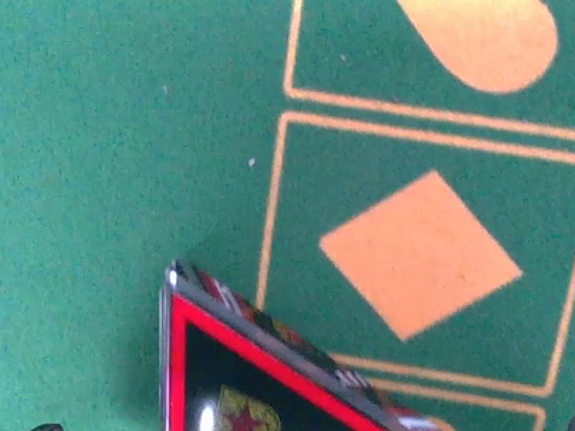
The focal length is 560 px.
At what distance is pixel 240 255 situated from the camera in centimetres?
10.0

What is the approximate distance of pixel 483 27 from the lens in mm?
90

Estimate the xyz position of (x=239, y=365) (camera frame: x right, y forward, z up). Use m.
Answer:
(-0.008, 0.093, -0.025)

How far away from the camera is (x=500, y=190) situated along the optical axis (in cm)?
9.3

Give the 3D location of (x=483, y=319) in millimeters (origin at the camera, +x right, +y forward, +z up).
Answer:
(35, 96, -19)

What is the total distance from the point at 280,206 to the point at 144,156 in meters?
0.025

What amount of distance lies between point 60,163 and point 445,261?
0.070 metres

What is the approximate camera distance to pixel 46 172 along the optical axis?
103 mm

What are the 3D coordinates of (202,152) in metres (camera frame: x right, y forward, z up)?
(-0.015, 0.098, 0.011)

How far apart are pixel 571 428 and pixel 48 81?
0.350ft

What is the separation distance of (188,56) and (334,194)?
0.111 ft

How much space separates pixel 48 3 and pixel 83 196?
33 mm

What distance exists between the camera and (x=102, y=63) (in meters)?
0.099

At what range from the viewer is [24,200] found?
0.341ft

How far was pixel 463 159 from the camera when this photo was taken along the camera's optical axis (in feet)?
0.304

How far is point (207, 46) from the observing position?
96 mm

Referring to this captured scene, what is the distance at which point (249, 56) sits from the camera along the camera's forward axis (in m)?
0.095
